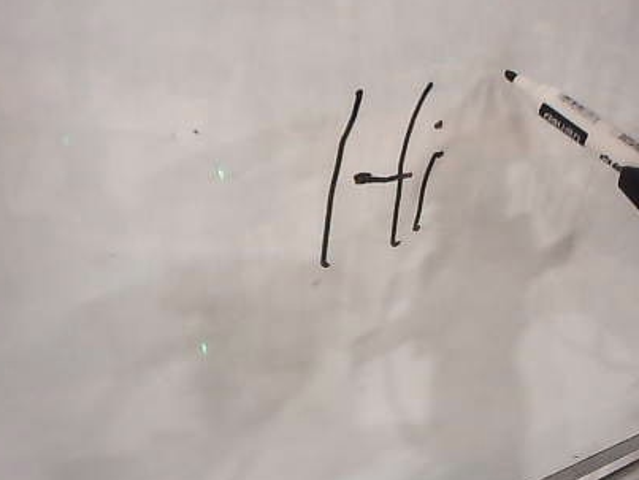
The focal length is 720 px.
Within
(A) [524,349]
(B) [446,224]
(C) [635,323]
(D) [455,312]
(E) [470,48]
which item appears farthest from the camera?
(C) [635,323]

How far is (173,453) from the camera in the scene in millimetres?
342

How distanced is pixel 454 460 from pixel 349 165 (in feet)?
0.81

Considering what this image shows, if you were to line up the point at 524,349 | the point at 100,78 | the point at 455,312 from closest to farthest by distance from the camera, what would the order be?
the point at 100,78 → the point at 455,312 → the point at 524,349

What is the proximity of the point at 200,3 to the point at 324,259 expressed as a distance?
130 mm

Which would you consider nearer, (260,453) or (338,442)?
(260,453)

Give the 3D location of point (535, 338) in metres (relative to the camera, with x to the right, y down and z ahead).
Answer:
(0.148, 0.067, 0.481)

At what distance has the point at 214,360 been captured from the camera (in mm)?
335

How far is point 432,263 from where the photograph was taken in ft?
1.29

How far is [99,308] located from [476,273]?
22.0 cm

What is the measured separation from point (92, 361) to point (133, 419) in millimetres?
38

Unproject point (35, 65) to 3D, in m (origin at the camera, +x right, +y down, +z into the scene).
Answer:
(-0.093, -0.057, 0.250)

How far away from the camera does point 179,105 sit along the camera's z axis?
0.925 ft

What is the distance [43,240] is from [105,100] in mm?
55

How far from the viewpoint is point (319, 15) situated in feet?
0.99

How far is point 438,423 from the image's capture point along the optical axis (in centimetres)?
45.5

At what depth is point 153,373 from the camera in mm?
319

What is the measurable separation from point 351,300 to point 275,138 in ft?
0.33

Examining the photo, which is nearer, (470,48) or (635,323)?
(470,48)

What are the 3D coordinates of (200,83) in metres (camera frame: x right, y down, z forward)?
(-0.045, -0.059, 0.283)

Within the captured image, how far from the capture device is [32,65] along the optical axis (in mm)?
250

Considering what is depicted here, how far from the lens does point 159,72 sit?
27.3cm

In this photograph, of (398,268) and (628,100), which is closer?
(398,268)
